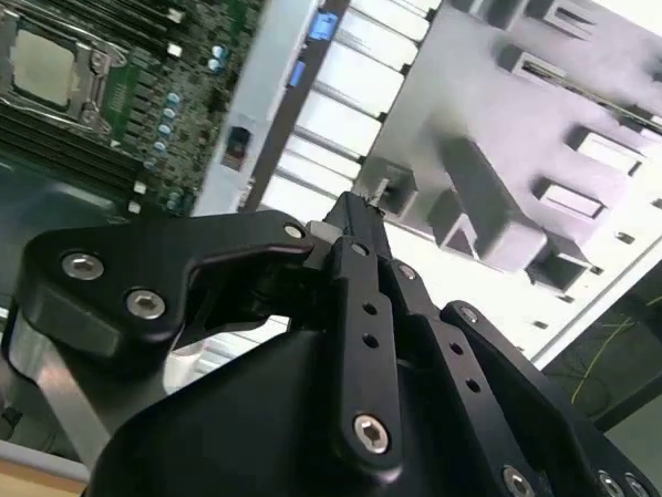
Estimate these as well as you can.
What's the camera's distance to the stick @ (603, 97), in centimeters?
32.8 cm
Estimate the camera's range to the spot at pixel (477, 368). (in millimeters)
91 mm
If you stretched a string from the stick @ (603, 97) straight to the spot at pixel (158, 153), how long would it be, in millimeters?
347 mm
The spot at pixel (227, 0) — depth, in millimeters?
289 mm
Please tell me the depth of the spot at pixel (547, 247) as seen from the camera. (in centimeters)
40.4 cm
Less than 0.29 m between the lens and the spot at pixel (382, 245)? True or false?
true
